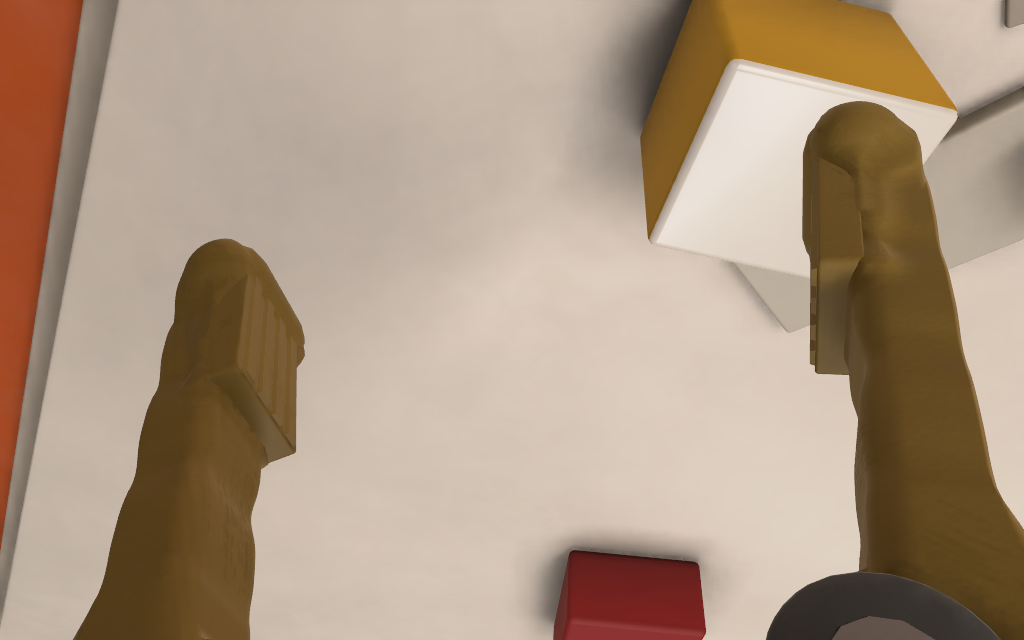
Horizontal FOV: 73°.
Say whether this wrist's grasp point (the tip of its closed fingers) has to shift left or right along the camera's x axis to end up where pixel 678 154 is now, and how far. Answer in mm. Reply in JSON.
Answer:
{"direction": "right", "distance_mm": 43}

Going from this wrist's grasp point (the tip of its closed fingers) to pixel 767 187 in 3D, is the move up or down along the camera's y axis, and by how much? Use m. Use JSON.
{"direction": "up", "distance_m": 0.020}

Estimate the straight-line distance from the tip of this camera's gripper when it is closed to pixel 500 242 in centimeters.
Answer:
15.3

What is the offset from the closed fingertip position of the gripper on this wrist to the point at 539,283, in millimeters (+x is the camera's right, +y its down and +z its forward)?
(9, 0, 166)

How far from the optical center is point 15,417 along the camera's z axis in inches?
20.93

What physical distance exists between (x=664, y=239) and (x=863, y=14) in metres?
0.087

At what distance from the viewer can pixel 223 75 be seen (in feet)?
0.795

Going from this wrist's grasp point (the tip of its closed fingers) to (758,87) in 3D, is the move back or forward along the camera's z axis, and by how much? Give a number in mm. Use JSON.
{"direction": "forward", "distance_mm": 32}

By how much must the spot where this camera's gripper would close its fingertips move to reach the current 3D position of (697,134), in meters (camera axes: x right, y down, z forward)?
(0.045, -0.032, 0.043)

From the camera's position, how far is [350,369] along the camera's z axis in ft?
1.168

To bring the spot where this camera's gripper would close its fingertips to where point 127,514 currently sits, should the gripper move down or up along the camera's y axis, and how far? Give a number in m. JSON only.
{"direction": "down", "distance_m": 0.041}

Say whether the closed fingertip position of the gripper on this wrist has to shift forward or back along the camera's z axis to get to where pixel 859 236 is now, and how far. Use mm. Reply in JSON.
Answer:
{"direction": "back", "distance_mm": 42}

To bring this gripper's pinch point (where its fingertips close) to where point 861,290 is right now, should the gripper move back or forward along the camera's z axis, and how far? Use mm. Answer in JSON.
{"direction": "back", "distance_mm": 46}

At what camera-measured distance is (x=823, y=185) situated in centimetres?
10.4

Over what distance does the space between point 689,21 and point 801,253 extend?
0.076 m

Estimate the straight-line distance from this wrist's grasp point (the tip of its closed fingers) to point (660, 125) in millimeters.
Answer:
103

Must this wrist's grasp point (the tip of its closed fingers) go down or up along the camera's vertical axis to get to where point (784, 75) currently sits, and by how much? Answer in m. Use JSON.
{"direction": "up", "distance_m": 0.042}

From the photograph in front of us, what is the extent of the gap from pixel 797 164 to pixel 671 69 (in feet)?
0.189

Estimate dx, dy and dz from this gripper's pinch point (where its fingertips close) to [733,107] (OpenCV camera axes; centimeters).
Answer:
(5.2, -3.6, 3.6)

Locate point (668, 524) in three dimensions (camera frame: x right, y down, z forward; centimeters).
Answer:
(10.0, 13.1, 44.3)
